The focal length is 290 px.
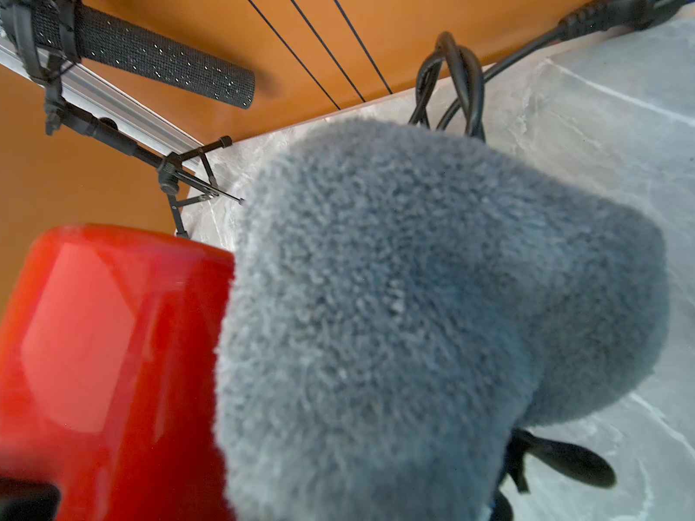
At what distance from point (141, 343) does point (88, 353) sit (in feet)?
0.038

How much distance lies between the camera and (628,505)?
0.468 ft

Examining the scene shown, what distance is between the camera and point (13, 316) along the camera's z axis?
0.239ft

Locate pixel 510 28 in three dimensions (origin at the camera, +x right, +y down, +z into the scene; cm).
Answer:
(13.0, -17.5, 23.8)

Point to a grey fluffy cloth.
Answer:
(421, 315)

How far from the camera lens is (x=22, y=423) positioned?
0.215ft

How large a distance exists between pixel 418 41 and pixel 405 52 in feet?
0.051

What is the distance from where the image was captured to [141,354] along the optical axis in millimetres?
73

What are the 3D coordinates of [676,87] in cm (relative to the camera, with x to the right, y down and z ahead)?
(18.7, -9.2, 17.5)

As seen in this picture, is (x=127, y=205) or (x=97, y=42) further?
(x=127, y=205)

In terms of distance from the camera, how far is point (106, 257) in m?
0.074

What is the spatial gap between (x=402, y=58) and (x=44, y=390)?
0.329 m

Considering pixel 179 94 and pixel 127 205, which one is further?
pixel 127 205

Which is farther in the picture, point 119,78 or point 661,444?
point 119,78

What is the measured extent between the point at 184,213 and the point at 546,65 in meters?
0.511

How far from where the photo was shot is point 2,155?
0.369 metres

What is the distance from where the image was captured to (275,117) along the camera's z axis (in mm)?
405

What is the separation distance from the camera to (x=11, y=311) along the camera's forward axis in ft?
0.243
